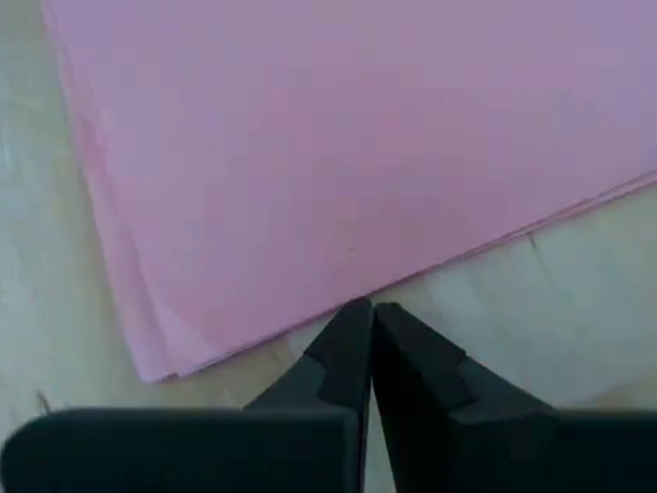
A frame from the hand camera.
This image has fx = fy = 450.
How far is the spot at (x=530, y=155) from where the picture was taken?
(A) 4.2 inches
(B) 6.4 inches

(A) 4.2 inches

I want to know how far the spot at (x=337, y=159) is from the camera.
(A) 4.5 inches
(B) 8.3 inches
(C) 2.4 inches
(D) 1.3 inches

(A) 4.5 inches

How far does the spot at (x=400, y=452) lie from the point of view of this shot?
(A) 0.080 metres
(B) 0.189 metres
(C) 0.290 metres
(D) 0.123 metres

(A) 0.080 metres

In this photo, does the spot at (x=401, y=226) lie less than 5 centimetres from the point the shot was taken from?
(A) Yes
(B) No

(B) No

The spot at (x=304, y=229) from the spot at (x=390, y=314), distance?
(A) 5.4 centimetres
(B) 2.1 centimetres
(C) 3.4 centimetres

(C) 3.4 centimetres

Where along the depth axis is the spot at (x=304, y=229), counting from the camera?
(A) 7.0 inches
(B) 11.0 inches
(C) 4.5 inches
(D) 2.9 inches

(C) 4.5 inches

